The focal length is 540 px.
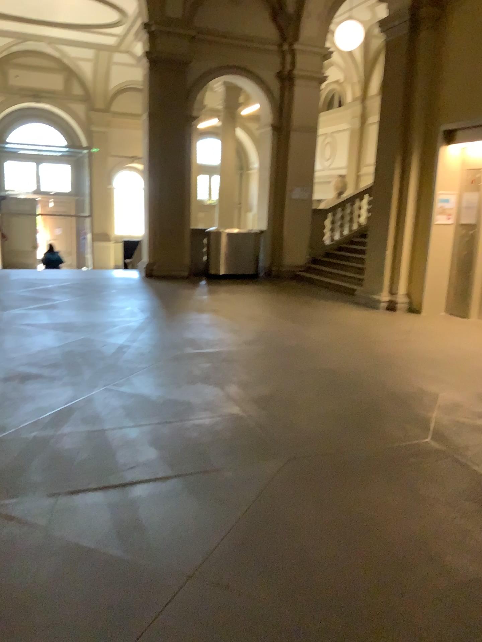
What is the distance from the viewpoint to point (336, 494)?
9.10 feet

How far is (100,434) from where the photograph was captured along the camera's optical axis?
3.38 meters

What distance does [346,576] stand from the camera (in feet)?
7.04

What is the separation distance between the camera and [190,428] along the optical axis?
352cm

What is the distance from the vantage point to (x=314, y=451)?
3262 millimetres

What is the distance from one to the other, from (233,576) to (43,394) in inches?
97.3

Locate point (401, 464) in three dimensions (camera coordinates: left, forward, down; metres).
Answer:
(-0.94, 3.15, 0.85)

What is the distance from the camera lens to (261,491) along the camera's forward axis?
2.76 metres

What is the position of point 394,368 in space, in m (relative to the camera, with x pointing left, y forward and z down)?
(-1.41, 4.97, 0.46)

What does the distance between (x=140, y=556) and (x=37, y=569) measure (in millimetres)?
400

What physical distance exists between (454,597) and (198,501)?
120 centimetres

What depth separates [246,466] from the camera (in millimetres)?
3029

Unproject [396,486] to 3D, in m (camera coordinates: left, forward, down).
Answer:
(-0.83, 2.88, 0.90)

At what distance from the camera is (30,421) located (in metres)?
3.54

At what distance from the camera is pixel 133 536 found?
2.35 m

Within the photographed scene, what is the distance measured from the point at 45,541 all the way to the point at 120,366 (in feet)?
8.38
